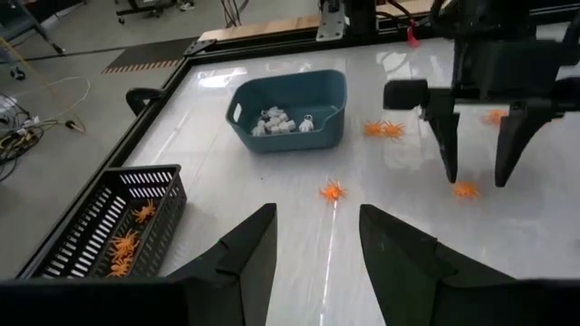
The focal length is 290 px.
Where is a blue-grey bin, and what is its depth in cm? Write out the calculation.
Pixel: (306, 93)
Edge pixels: (227, 117), (344, 107)
Span in the image = sqrt((344 - 227)^2 + (117 - 107)^2) = 117 px
Actual span ≈ 16.2 cm
Depth = focal length * actual span / span in the image = 290 * 16.2 / 117 = 40.2 cm
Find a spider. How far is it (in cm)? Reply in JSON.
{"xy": [140, 220], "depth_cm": 36.1}
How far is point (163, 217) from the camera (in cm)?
31.5
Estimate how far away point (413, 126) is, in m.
0.378
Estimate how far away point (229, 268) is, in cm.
6.1
